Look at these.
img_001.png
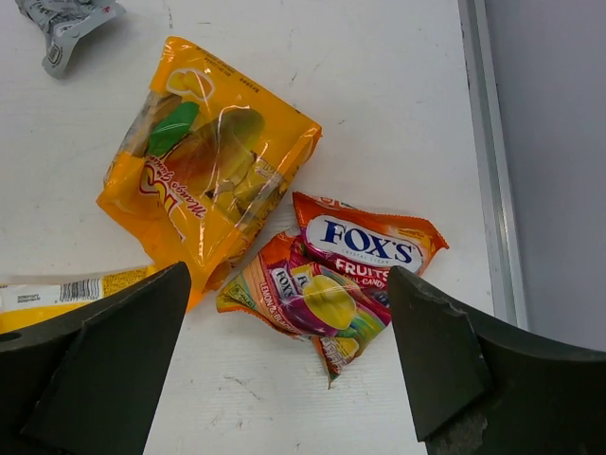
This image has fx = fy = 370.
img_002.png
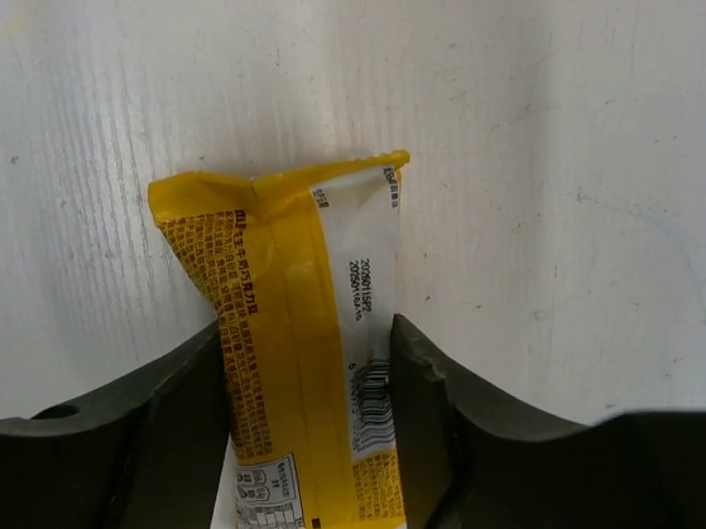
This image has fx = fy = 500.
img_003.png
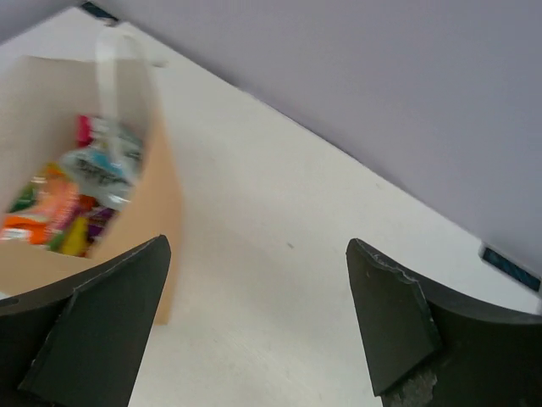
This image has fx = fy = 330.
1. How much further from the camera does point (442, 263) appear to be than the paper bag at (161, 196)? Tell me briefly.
Roughly 198 mm.
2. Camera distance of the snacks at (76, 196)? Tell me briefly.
Estimated at 325 mm.
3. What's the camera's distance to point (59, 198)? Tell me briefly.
318 mm.
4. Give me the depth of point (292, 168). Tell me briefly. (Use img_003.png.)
Around 606 mm.
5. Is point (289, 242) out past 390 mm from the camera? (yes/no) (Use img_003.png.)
Yes
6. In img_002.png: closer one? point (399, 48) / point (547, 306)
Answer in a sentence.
Point (399, 48) is nearer.
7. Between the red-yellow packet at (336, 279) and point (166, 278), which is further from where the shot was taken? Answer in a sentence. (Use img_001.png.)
I think the red-yellow packet at (336, 279).
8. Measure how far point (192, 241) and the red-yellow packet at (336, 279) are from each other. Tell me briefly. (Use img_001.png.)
Roughly 106 mm.
